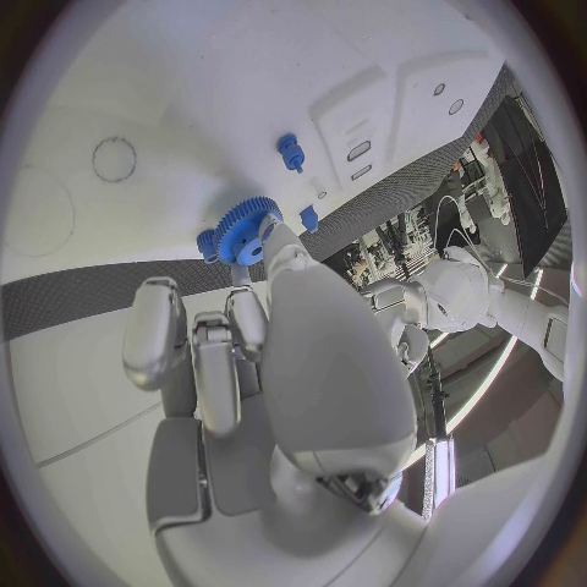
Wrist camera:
Question: So is point <373, 158> further from the camera than 3 in, would you say?
A. Yes
B. No
Answer: A

Question: How much distance separates the camera from point <380, 204>?
A. 6 in
B. 3 in
C. 13 in
Answer: C

Question: Checking: how far is point <344, 210> from my camera right now?
A. 11 in
B. 6 in
Answer: A

